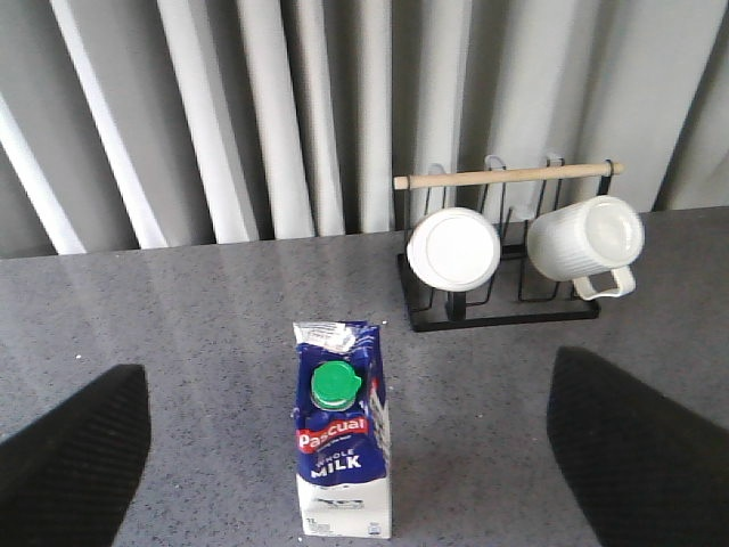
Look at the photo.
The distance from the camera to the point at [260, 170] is 77 centimetres.
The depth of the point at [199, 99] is 67 centimetres.
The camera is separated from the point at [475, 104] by 72 centimetres.
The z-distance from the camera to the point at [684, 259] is 75 centimetres.
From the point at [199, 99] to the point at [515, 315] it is 46 centimetres.
